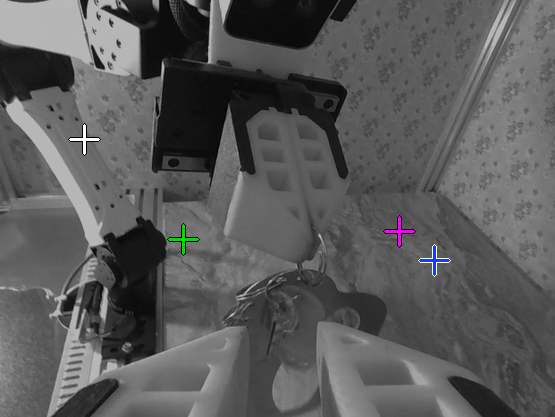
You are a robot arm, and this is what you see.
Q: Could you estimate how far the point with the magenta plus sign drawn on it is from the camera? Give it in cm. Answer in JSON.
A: {"result_cm": 78.3}
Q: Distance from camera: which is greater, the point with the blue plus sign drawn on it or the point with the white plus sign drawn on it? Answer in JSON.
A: {"result": "point with the blue plus sign drawn on it"}
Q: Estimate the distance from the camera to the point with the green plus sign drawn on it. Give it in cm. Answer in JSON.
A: {"result_cm": 67.6}
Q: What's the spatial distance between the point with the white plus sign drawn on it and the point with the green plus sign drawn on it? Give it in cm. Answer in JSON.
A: {"result_cm": 28.9}
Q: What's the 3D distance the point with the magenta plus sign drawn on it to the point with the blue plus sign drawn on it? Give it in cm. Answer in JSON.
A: {"result_cm": 9.8}
